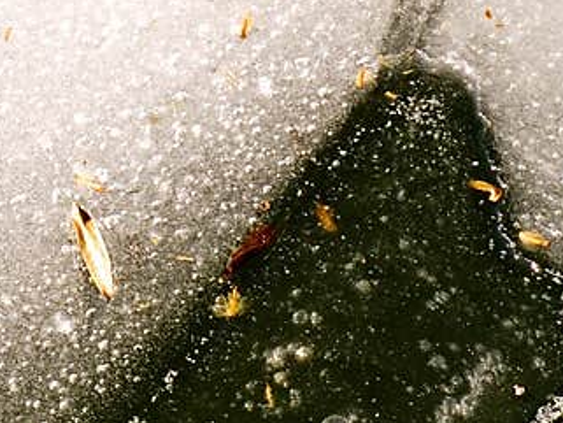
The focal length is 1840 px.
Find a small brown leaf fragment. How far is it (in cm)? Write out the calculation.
Location: (93, 250)
Opposite edges: (74, 202), (111, 299)
Apparent size = √((111 - 74)² + (299 - 202)²) = 104 px
Real size ≈ 1.3 cm
Depth = focal length × real size / apparent size = 1840 × 1.3 / 104 = 23.0 cm
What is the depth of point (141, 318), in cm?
23.1
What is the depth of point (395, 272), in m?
0.23
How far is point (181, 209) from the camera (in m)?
0.23
